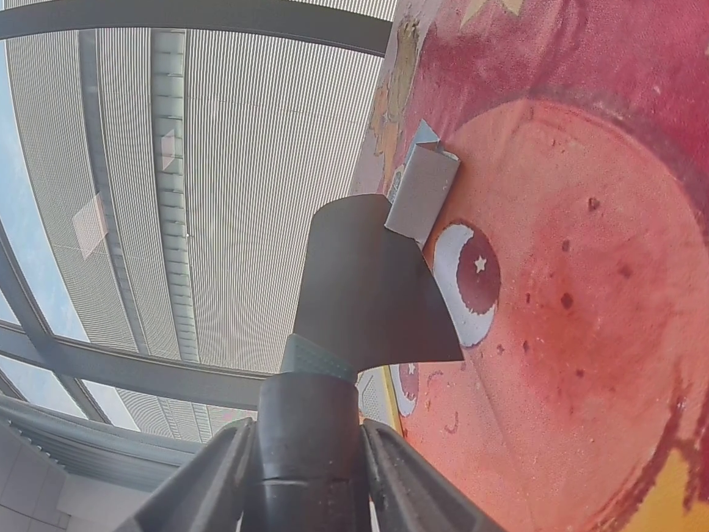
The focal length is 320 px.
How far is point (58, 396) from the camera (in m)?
1.802
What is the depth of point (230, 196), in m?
0.958
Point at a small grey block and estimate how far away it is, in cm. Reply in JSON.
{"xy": [421, 189], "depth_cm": 17.4}
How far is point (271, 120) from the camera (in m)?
0.813
